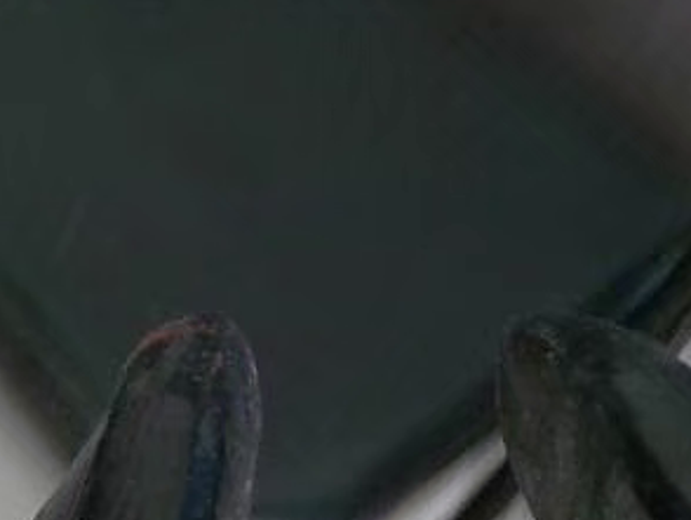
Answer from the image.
Input: camera to pixel (666,495) distance pls
Output: about 2.7in
Input: Which of these is closer to the viewer: pixel (55,292) or pixel (130,438)?
Output: pixel (130,438)
Input: camera to pixel (405,460) distance pls
Output: about 15.6in
Input: What distance separates pixel (59,288) from the camera?
Output: about 15.8in
Input: need distance pixel (130,438) to pixel (666,495)
Output: about 1.5in
Input: what is distance of pixel (130,497) to the camera
Output: about 2.6in
Input: how far between pixel (405,460) and pixel (55,292)
Output: about 6.5in
Input: What is the depth value of pixel (212,401)?
Output: about 3.0in
